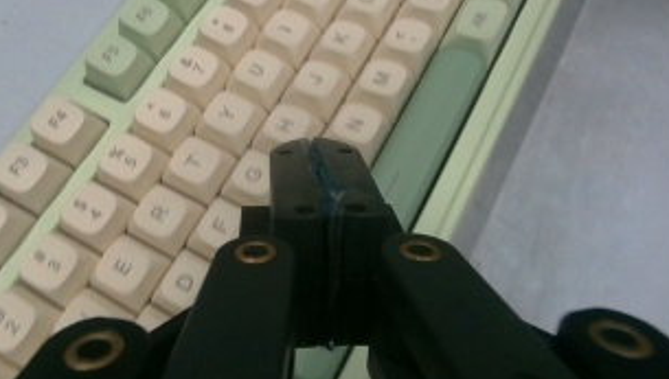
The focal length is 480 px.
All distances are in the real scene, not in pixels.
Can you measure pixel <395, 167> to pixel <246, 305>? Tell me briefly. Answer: Around 8.6 cm, point to point.
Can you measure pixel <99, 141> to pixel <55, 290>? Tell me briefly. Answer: Around 5.0 cm, point to point.
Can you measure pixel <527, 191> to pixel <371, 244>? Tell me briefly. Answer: Around 10.0 cm, point to point.
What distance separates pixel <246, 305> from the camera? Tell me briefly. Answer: 6.5 cm from the camera.
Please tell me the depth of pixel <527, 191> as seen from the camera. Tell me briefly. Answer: 16.8 cm, roughly.
